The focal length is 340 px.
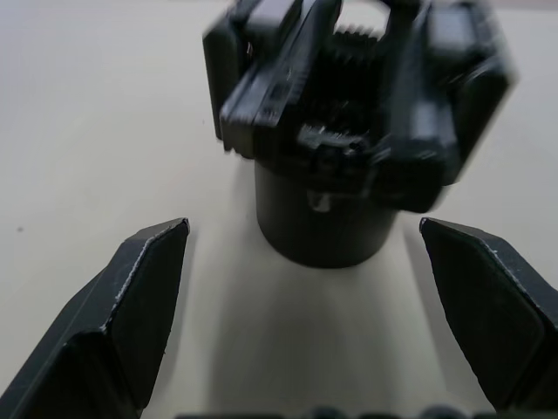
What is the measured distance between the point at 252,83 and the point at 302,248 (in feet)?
0.174

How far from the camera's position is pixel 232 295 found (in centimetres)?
10.2

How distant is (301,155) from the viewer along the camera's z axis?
0.062m

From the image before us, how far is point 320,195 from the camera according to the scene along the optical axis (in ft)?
0.242

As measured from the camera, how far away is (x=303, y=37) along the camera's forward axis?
0.223ft

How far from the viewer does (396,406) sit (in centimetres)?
8.3

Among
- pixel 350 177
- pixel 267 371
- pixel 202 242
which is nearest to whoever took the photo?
pixel 350 177

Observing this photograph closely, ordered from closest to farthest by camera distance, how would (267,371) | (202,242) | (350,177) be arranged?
(350,177), (267,371), (202,242)

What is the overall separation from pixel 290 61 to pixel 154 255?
0.158 feet

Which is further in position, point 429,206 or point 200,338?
point 200,338

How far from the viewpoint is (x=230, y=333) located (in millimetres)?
95

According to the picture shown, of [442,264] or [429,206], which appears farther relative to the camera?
[442,264]

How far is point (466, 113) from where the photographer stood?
6.2 centimetres

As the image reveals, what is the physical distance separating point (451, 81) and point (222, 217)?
82mm

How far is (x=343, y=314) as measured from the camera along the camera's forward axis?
99mm

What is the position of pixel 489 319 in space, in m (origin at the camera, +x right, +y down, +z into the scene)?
(0.043, 0.022, 0.069)

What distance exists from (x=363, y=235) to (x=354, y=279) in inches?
0.77

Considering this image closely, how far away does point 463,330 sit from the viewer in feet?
0.258

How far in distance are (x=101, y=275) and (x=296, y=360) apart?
5.3cm

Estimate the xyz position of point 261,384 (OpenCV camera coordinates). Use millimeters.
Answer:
(-4, 44, 86)

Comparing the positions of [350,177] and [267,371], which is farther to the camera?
[267,371]

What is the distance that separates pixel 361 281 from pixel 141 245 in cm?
6.6

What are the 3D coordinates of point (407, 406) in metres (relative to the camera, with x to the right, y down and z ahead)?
(0.031, 0.048, 0.083)
